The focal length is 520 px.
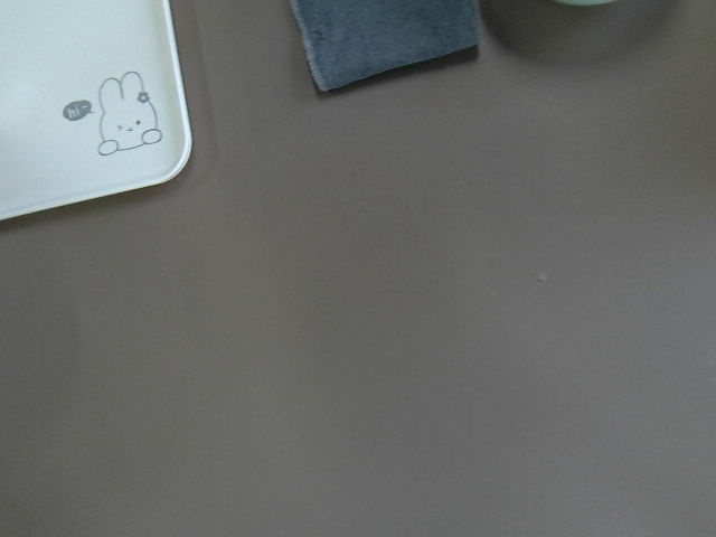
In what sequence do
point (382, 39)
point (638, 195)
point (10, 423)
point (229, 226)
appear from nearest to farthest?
point (638, 195), point (382, 39), point (229, 226), point (10, 423)

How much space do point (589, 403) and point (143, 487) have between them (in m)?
0.35

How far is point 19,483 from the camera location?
0.45 metres

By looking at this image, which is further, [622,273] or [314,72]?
[314,72]

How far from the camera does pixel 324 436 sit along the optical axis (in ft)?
1.29

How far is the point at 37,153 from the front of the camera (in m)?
0.45

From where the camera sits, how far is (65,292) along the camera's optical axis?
0.44 meters

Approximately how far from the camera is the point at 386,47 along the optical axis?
37.8cm

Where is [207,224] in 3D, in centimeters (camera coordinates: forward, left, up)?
(41.5, 12.2, 3.4)

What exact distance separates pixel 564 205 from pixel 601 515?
8.44 inches

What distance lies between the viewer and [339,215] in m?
0.39

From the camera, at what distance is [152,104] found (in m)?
0.42

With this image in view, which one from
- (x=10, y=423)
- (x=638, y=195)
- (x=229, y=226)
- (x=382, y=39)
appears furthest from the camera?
(x=10, y=423)

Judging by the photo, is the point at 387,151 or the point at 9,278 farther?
the point at 9,278

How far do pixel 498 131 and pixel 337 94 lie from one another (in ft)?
0.41

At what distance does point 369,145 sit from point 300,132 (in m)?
0.06

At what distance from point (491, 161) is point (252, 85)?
0.640 feet

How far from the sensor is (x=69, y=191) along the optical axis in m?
0.44

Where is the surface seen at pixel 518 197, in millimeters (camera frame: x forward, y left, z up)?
(365, -112, 49)

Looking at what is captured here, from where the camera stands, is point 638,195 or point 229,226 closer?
point 638,195

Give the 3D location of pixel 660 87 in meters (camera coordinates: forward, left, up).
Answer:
(0.346, -0.202, 0.120)

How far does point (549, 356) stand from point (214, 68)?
33.7 cm

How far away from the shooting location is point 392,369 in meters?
0.38
